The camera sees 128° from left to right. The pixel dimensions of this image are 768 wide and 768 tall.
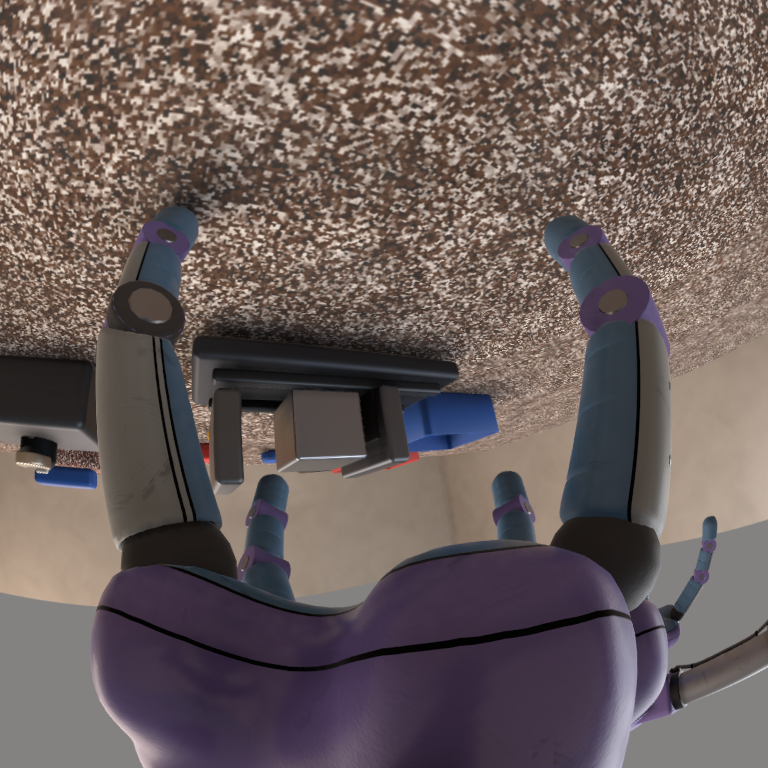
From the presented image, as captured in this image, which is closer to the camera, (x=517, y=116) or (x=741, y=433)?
(x=517, y=116)

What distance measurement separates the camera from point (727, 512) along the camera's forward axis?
1325 mm

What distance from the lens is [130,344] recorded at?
0.201ft

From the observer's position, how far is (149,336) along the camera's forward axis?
0.214 ft

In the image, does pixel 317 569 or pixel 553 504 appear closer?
pixel 553 504

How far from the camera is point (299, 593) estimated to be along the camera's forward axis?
2.63 meters

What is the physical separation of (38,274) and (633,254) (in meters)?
0.38

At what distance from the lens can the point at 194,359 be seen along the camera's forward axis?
7.64 inches

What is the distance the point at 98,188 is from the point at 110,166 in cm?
1.4

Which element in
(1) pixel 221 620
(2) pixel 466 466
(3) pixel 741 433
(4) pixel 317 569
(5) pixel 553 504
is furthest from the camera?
(2) pixel 466 466

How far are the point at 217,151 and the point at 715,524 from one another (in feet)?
1.81

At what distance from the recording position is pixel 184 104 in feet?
0.24

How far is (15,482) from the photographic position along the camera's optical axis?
1608 millimetres

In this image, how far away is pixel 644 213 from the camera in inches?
5.75

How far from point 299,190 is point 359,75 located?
0.184 ft

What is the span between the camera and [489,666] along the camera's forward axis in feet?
0.07

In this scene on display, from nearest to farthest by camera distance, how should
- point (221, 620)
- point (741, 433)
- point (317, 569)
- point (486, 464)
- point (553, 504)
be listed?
point (221, 620) → point (741, 433) → point (553, 504) → point (317, 569) → point (486, 464)

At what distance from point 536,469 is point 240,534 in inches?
105.86

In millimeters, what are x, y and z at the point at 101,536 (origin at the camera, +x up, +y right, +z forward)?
(-1256, -2326, 1941)

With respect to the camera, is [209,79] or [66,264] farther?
[66,264]

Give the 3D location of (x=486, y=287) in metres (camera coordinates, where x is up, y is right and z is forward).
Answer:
(0.064, 0.068, 0.215)

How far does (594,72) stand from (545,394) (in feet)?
1.66

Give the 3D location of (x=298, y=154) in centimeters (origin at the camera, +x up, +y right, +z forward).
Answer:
(8.8, -3.3, 10.8)
